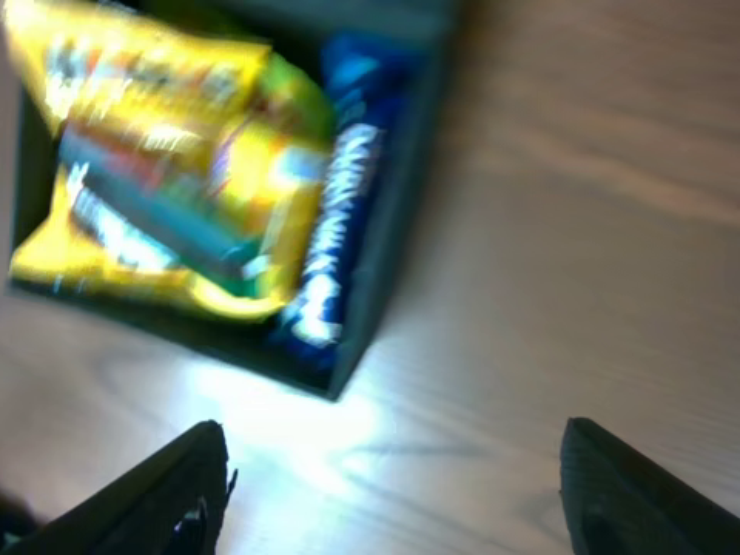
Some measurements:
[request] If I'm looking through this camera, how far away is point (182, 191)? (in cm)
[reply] 25.0 centimetres
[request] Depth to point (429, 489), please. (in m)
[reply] 0.348 metres
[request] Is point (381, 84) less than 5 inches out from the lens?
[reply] no
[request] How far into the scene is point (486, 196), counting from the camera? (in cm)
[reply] 29.4 centimetres
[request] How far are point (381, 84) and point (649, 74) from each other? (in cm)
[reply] 14.5 centimetres
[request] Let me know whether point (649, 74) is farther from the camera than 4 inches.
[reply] yes
